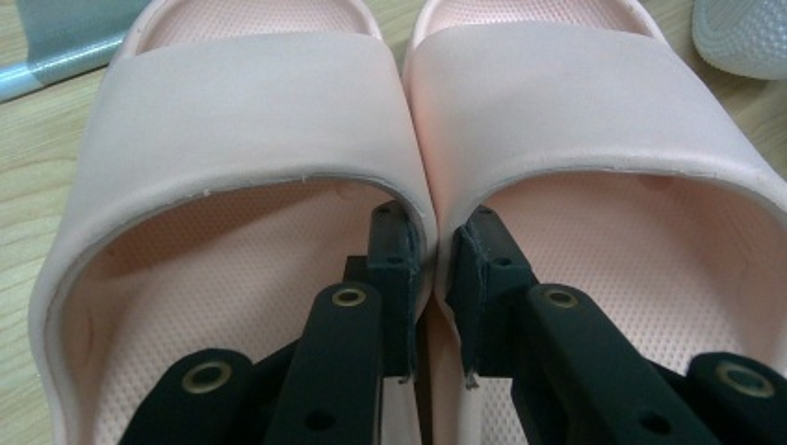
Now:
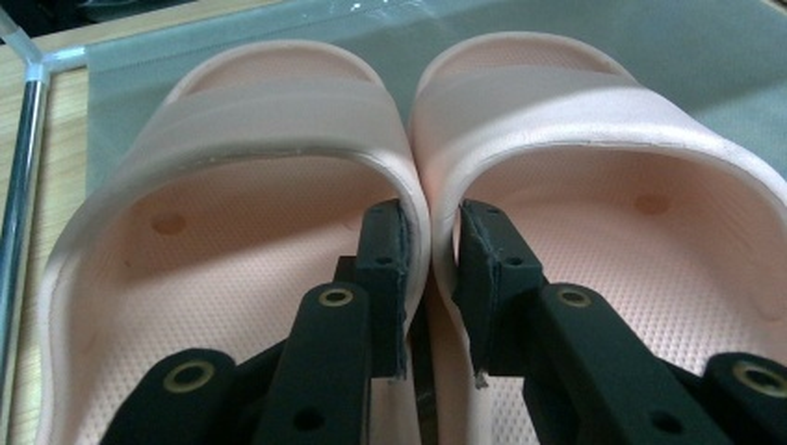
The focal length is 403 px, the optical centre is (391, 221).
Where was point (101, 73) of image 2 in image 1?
out of view
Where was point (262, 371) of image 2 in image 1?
on the gripper
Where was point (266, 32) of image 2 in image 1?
out of view
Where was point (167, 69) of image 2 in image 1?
out of view
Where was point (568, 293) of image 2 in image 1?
on the gripper
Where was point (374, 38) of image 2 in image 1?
out of view
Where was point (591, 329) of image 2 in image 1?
on the gripper
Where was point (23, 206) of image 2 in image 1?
out of view
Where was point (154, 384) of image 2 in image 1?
on the gripper
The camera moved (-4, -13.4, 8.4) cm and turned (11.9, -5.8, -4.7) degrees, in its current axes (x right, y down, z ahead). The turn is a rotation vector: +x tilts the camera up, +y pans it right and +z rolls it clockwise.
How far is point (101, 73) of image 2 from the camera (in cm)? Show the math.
Same point in image 1: out of view, so can't triangulate
Depth ≈ 23.6 cm
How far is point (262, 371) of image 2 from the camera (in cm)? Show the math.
Same point in image 1: it moves with the camera, so can't triangulate
Depth ≈ 6.4 cm
